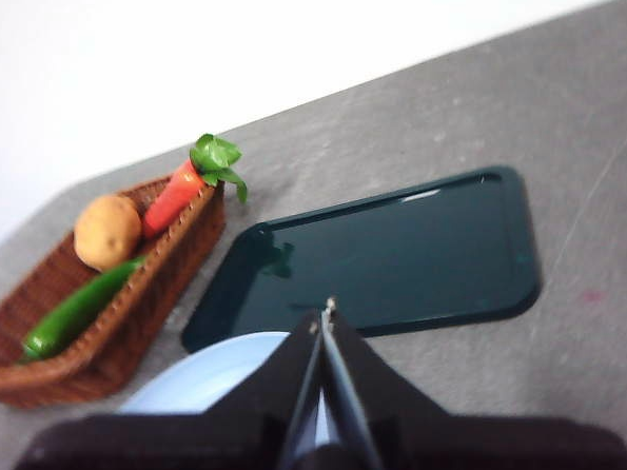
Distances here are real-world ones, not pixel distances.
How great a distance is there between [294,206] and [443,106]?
8.22 inches

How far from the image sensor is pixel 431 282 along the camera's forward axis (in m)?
0.315

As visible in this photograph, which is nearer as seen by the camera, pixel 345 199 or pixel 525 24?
pixel 345 199

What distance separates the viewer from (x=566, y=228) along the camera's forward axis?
1.004 ft

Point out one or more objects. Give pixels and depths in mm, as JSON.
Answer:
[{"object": "blue plate", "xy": [215, 373], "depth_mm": 326}]

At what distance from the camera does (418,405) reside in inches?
3.21

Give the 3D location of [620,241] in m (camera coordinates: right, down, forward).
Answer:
(0.181, 0.004, 0.279)

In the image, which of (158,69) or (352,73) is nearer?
(352,73)

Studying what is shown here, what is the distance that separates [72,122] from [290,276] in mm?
723

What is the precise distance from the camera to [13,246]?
33.21 inches

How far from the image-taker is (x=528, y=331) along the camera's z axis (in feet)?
0.845

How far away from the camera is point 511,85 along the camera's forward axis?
1.665 ft

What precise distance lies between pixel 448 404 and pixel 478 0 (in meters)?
0.580

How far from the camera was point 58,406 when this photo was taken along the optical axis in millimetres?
392

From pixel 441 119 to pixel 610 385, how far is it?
35.8 centimetres

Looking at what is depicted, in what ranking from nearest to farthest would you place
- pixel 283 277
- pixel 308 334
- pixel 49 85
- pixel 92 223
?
pixel 308 334 < pixel 283 277 < pixel 92 223 < pixel 49 85

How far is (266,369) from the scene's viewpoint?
0.311ft

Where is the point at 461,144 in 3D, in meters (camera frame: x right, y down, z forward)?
(0.141, -0.086, 0.452)
